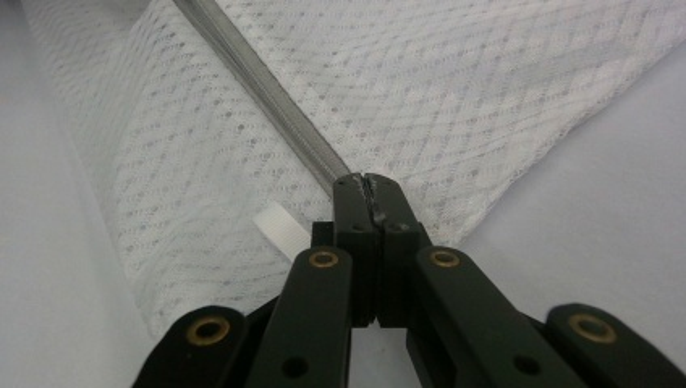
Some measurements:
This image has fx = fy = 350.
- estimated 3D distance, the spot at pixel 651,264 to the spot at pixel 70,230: 19.2 cm
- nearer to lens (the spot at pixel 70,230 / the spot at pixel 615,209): The spot at pixel 615,209
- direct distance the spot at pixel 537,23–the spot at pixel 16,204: 22.1 cm
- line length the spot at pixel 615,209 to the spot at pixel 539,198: 2.0 cm
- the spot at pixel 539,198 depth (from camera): 10.7 cm
